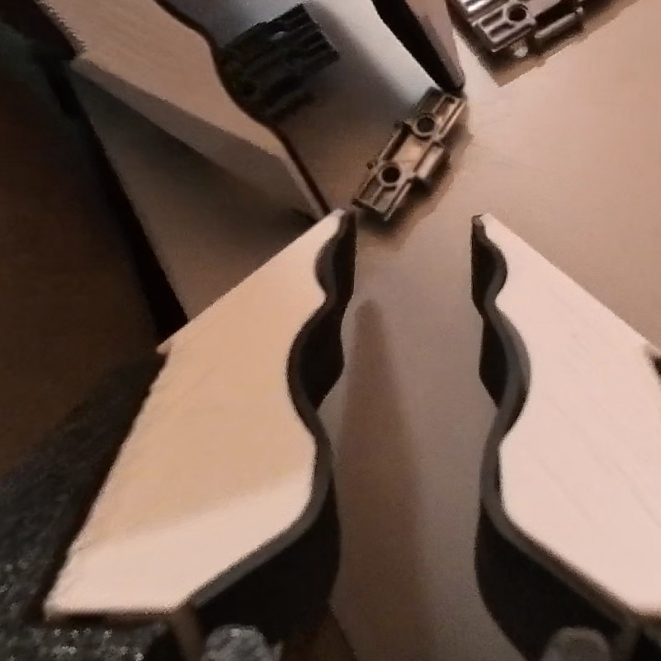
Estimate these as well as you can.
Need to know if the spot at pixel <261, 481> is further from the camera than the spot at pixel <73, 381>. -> No.
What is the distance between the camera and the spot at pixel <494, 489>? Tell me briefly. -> The camera is 7.5 centimetres from the spot at pixel <494, 489>.
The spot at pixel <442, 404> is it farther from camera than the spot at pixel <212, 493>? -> Yes.
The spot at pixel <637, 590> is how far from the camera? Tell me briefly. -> I'd say 6.3 centimetres.
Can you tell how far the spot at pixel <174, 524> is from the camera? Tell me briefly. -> It's 7.5 centimetres away.
